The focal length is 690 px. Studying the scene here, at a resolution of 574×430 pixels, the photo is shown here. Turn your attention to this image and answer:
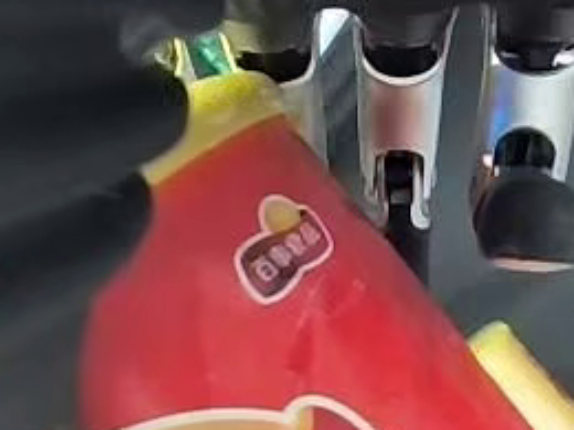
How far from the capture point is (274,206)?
0.317 ft

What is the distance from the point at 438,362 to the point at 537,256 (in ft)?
0.11

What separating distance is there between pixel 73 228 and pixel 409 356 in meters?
0.05

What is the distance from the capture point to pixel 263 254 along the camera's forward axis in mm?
93

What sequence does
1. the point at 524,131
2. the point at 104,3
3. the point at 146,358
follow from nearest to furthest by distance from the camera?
the point at 104,3 → the point at 146,358 → the point at 524,131

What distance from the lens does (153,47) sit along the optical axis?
0.06m

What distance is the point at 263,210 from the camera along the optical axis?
0.315ft

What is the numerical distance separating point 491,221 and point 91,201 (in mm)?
81

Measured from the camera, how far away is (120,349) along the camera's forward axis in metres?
0.09

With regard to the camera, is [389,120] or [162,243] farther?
[389,120]

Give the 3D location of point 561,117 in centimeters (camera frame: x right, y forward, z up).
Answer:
(5.1, 12.6, 1.8)

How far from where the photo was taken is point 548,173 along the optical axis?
0.433 feet

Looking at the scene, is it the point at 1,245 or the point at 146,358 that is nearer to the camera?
the point at 1,245

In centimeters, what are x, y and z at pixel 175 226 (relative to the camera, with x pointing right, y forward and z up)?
(-1.4, 9.2, -0.2)

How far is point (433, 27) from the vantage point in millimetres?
106

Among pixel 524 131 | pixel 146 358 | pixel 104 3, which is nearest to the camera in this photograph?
pixel 104 3

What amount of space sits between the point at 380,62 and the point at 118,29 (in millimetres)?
70

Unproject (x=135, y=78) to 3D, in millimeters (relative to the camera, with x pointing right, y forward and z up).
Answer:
(-13, 63, 12)

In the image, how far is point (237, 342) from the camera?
0.291ft

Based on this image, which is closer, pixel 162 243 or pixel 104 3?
pixel 104 3

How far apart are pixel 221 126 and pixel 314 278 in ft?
0.08

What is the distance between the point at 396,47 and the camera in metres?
0.11

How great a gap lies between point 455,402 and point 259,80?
5.8 centimetres
